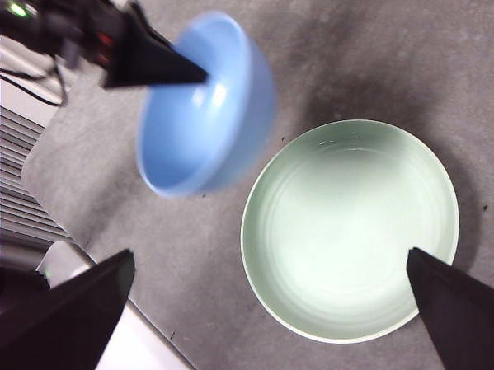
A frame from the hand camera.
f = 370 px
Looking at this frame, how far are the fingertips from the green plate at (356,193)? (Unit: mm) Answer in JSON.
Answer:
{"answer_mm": 244}
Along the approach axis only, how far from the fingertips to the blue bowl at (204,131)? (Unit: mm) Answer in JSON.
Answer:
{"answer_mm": 247}
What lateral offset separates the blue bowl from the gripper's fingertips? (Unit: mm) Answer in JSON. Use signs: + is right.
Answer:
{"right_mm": -65}
